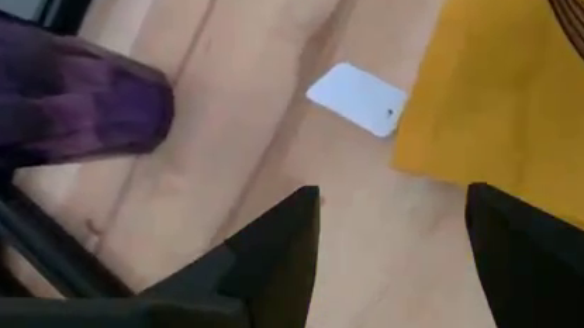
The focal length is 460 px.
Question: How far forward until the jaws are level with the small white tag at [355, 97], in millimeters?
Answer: ~144 millimeters

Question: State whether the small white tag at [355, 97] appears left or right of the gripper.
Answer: left

